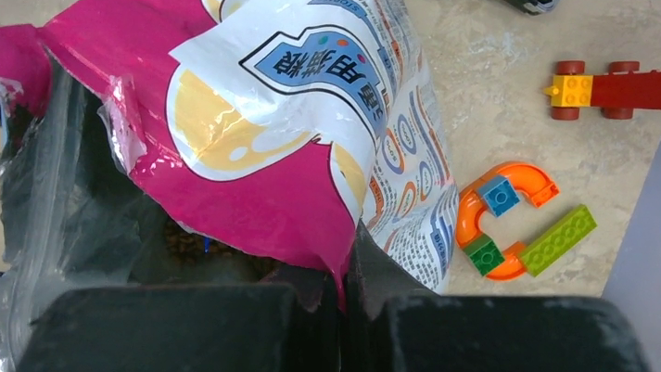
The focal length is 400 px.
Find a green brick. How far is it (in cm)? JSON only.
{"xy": [577, 224], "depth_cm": 45.5}
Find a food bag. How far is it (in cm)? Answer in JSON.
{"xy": [244, 52], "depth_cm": 11.9}
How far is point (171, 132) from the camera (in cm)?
10.5
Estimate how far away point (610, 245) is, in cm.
49.3
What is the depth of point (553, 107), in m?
0.44
